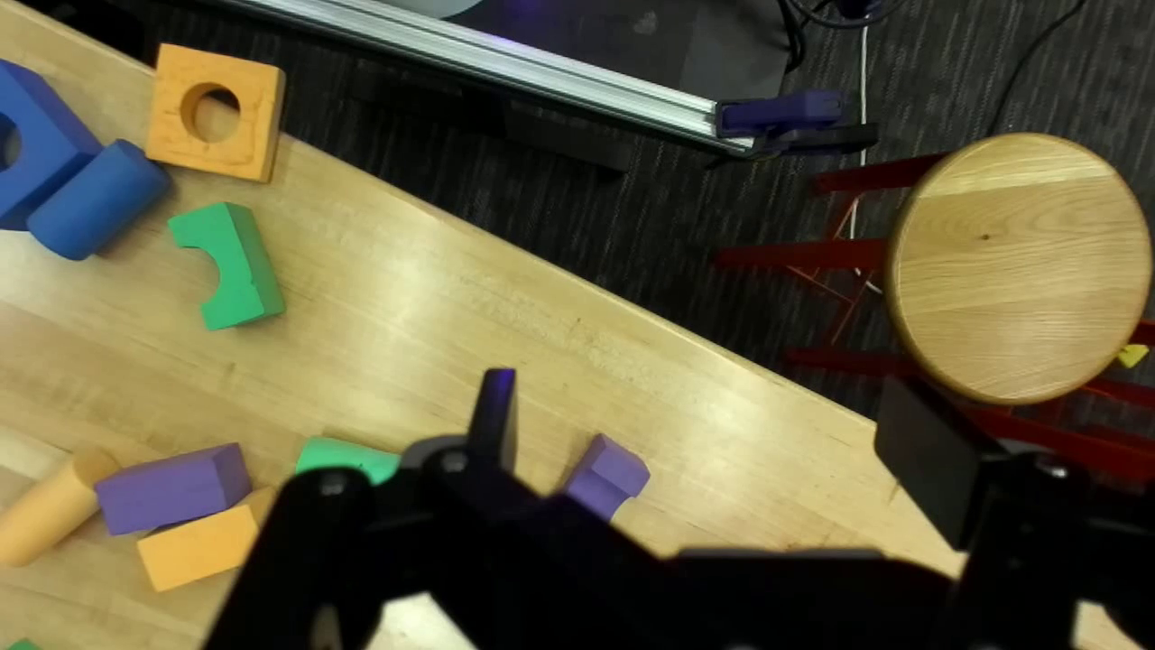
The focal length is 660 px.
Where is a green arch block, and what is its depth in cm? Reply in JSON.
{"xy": [238, 266], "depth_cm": 41.8}
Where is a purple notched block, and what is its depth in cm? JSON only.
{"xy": [605, 475], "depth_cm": 44.1}
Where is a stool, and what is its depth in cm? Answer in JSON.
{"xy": [1019, 270], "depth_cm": 81.3}
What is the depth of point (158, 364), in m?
0.46
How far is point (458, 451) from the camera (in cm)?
11.6
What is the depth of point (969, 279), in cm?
81.2
